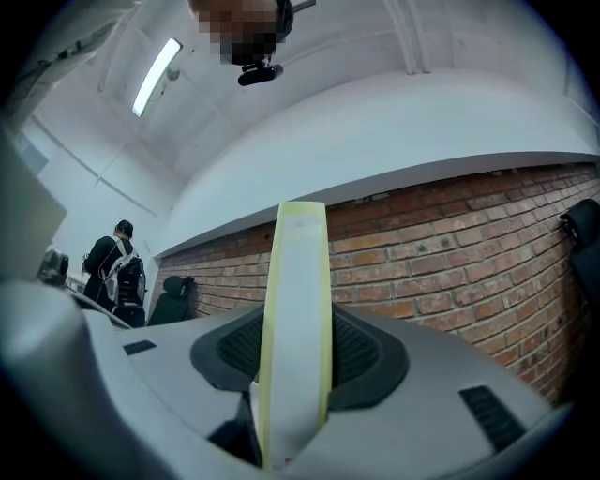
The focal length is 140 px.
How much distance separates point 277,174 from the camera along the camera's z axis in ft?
2.210

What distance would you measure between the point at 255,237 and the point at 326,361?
2.433 feet

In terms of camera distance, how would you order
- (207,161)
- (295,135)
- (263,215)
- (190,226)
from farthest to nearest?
(207,161) → (190,226) → (295,135) → (263,215)

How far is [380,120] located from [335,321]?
849mm

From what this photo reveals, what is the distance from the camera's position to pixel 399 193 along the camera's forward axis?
476mm

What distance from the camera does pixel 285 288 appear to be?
89 mm

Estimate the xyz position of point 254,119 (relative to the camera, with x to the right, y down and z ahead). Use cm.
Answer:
(-60.8, -152.6, 148.3)

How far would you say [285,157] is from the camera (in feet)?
2.376

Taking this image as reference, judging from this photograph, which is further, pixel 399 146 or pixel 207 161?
pixel 207 161

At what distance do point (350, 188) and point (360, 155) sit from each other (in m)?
0.152

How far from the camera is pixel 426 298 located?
30.8 cm

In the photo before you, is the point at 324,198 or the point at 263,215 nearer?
the point at 324,198

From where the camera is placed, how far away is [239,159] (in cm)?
110.0

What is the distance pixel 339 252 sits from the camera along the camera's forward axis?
49.9 centimetres

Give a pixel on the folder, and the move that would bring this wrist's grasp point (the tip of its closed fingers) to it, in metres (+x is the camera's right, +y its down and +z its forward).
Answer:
(297,318), offset (0.005, -0.004, -0.027)

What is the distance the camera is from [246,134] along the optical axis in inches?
61.13

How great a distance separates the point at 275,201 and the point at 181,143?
8.349 ft

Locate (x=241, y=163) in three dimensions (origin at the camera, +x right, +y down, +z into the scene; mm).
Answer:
(-487, -598, 1030)
